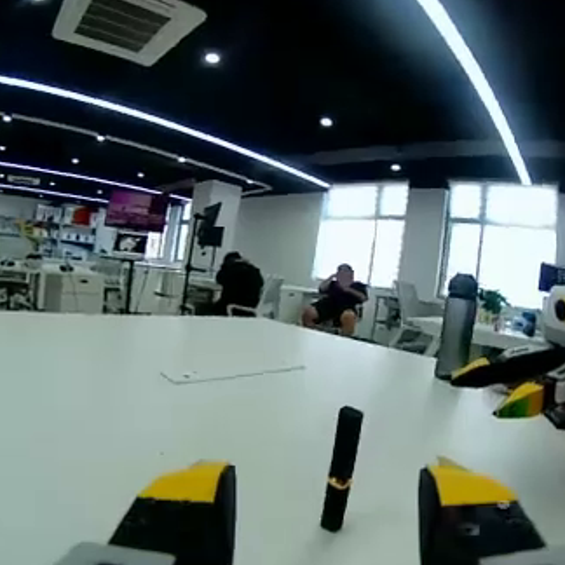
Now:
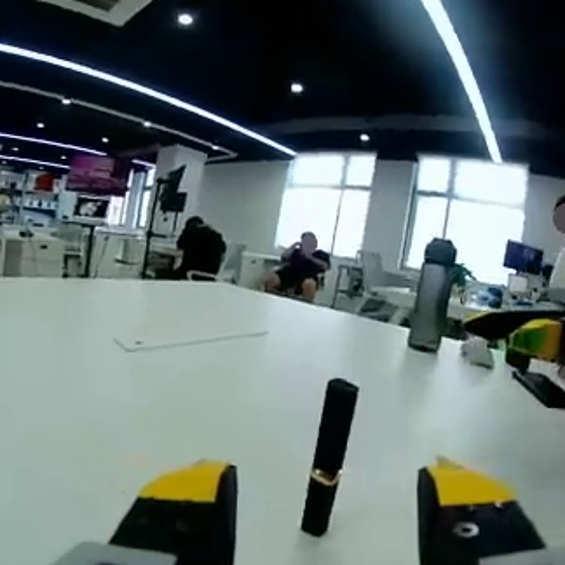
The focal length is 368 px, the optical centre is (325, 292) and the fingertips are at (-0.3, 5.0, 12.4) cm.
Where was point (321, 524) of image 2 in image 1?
[336, 524]
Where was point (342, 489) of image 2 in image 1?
[353, 494]
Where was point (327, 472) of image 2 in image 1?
[340, 478]
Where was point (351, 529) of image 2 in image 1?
[364, 531]
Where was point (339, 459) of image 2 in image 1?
[349, 468]
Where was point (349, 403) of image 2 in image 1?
[356, 426]
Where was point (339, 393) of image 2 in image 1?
[348, 418]
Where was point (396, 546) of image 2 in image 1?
[403, 548]
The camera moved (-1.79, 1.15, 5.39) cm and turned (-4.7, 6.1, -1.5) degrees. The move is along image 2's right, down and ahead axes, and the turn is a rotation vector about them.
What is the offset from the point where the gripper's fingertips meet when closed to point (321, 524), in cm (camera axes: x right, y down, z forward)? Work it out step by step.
Same point in image 1: (336, 524)
Lens distortion: too large to triangulate
Depth ≈ 19.0 cm
Right of the camera ≈ -0.2 cm
Down from the camera ≈ 13.9 cm
Offset = (right, down, depth) - fingertips = (-0.2, 13.9, 19.0) - (-0.3, 5.0, 12.4) = (0.1, 8.9, 6.6) cm
Would the fingertips close on that exact spot? no
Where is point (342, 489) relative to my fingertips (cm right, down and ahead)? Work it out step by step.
Same point in image 1: (353, 494)
Lens distortion: too large to triangulate
Depth ≈ 24.6 cm
Right of the camera ≈ 1.3 cm
Down from the camera ≈ 14.6 cm
Offset = (right, down, depth) - fingertips = (1.3, 14.6, 24.6) - (-0.3, 5.0, 12.4) = (1.6, 9.6, 12.2) cm
Would the fingertips close on that exact spot? no
